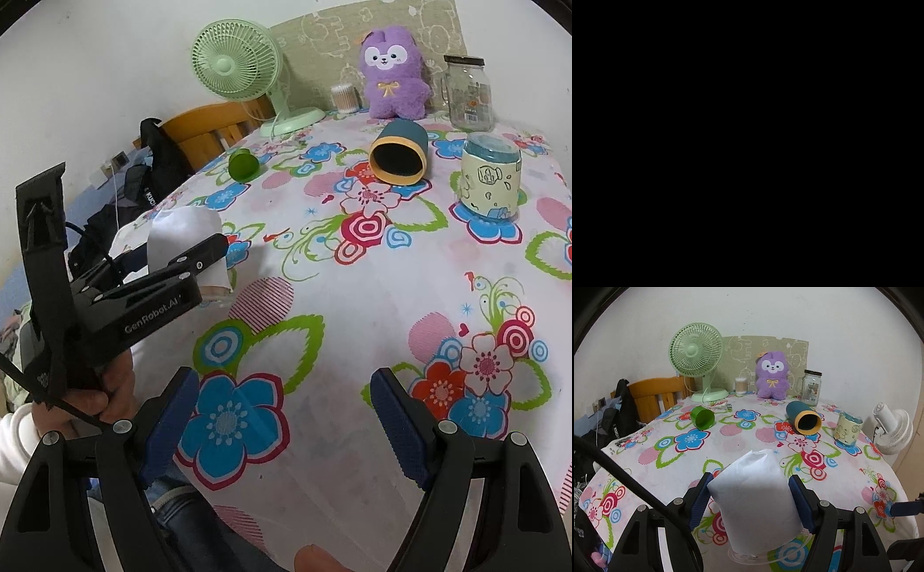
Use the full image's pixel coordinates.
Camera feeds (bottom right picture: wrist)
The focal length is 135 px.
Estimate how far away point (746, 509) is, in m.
0.08
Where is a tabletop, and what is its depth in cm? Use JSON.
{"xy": [740, 445], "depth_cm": 26.7}
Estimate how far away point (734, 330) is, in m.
0.48
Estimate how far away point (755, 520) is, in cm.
7.6
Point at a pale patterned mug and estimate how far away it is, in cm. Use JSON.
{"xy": [847, 430], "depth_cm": 24.5}
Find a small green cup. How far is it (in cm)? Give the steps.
Pixel: (702, 417)
Endpoints: (695, 424), (710, 409)
Size in the image = √((710 − 695)² + (424 − 409)²) = 21 px
Physical size ≈ 5.0 cm
Distance from the camera = focal length × physical size ÷ size in the image = 135 × 5.0 ÷ 21 = 32.1 cm
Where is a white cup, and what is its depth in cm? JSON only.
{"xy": [755, 502], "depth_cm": 7.9}
